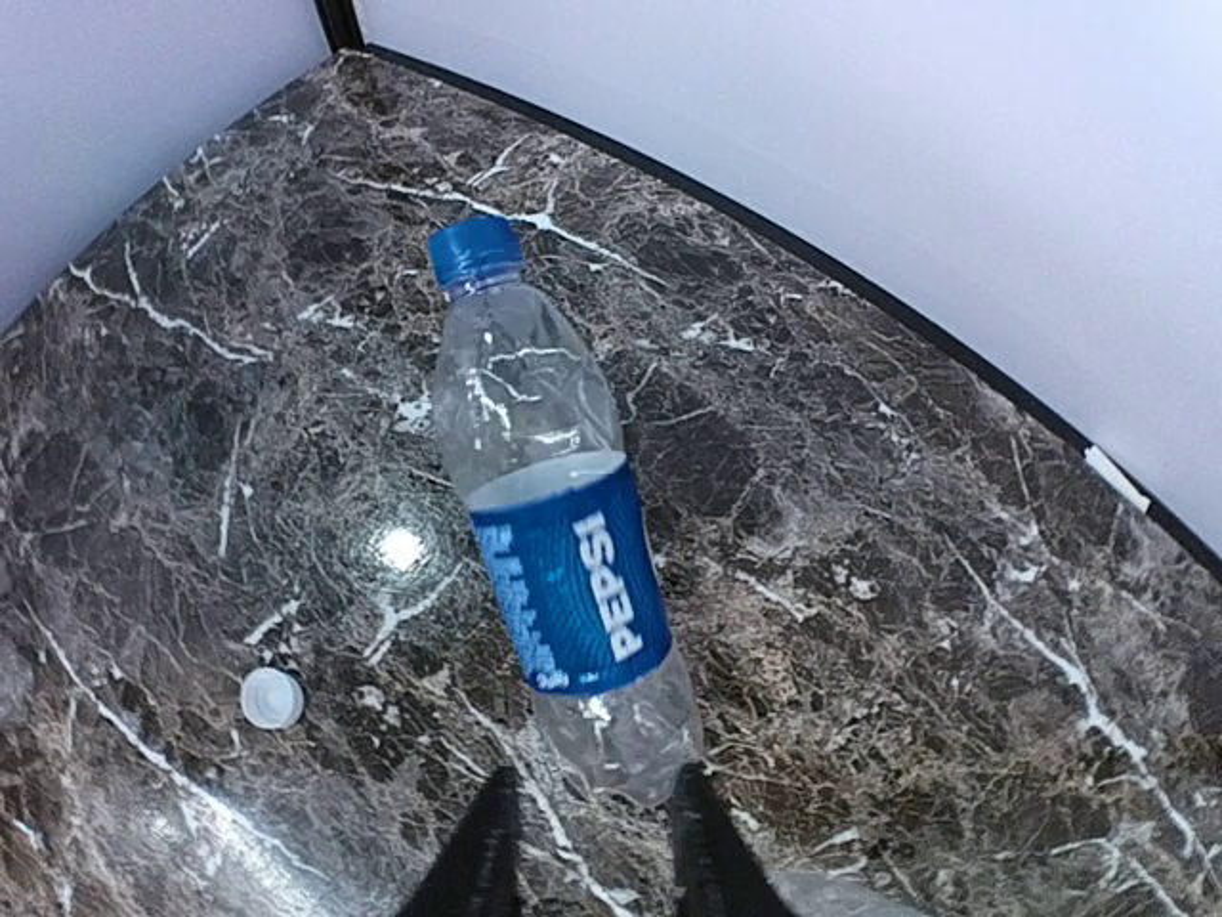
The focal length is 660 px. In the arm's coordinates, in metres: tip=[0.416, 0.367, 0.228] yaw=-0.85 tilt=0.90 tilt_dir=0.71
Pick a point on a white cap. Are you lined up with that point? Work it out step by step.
White cap: at (273, 698)
Going straight down, the gripper lands at: (590, 769)
Error right in the picture ≈ -0.160 m
Error up in the picture ≈ 0.025 m
Picture right, in the arm's axes = (cos(yaw), sin(yaw)) = (cos(-0.85), sin(-0.85)) = (0.660, -0.751)
Picture up, in the arm's axes = (-sin(yaw), cos(yaw)) = (0.751, 0.660)
Move = error right × picture right + error up × picture up = -0.160 × (0.660, -0.751) + 0.025 × (0.751, 0.660) = (-0.087, 0.137) m
New position = tip + move = (0.416, 0.367) + (-0.087, 0.137) = (0.329, 0.504) m
Length of the move = √((-0.087)² + 0.137²) = 0.162 m
Lined up (within 0.02 m)? 0.162 ≥ 0.02, so no
